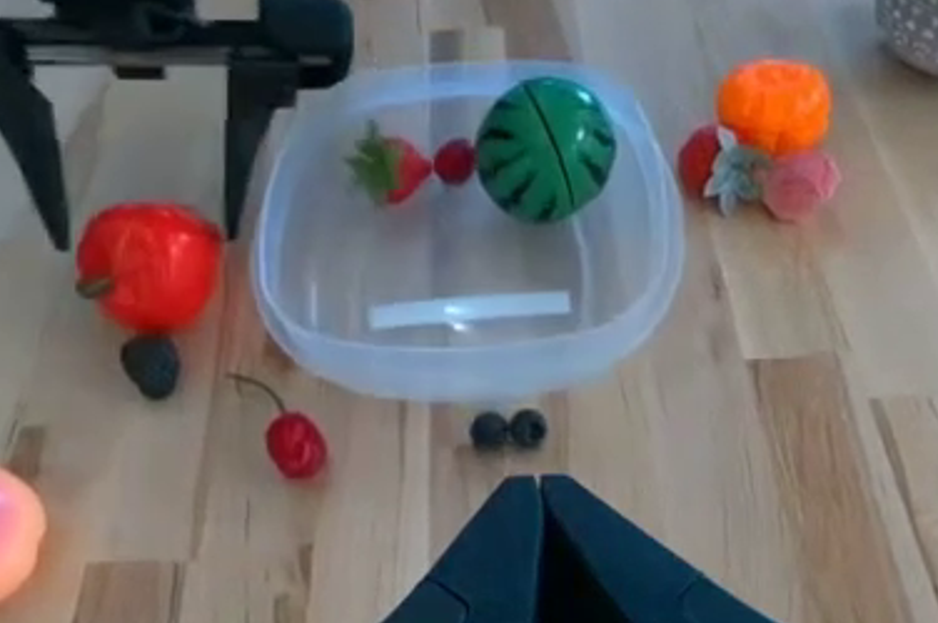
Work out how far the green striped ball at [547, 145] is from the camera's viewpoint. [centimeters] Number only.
33.6
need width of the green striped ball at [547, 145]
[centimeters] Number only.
6.0
